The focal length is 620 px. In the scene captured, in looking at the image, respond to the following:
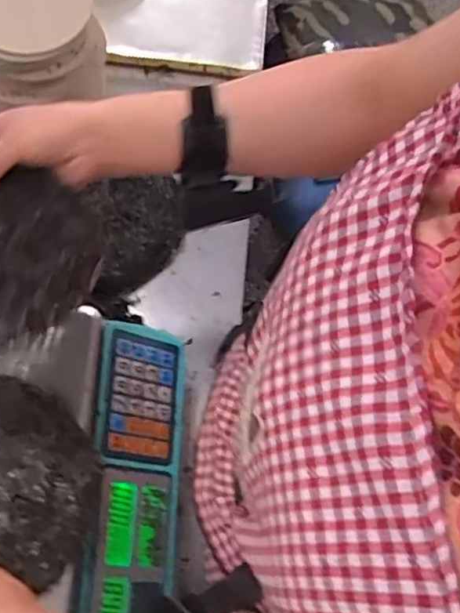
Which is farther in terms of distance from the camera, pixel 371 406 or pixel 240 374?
pixel 240 374

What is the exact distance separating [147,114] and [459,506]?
0.35 metres

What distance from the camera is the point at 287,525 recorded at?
0.27 metres

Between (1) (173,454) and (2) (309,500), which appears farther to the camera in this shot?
(1) (173,454)

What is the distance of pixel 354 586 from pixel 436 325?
0.10 metres

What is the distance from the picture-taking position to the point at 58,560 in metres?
0.47

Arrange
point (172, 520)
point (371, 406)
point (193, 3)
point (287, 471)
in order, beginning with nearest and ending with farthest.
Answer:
point (371, 406) < point (287, 471) < point (172, 520) < point (193, 3)

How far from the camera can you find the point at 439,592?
21.1 centimetres

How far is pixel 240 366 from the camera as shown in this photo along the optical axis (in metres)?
0.48

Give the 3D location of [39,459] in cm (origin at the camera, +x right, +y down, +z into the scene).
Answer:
(-15.8, 12.7, 49.1)

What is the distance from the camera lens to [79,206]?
18.19 inches

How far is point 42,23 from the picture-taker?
2.199 feet

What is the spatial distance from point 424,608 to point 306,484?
0.07 m

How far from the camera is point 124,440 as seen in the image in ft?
1.84

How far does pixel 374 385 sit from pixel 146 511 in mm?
375

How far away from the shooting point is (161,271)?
0.75m

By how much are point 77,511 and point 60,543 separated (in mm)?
28

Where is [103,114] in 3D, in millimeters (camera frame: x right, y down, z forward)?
(-96, -143, 461)

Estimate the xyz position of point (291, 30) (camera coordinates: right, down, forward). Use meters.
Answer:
(0.098, -0.461, 1.090)

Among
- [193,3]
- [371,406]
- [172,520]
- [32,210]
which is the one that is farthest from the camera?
[193,3]

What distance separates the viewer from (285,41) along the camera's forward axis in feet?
3.57

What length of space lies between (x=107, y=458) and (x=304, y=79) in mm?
349

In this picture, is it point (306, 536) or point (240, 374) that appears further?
point (240, 374)
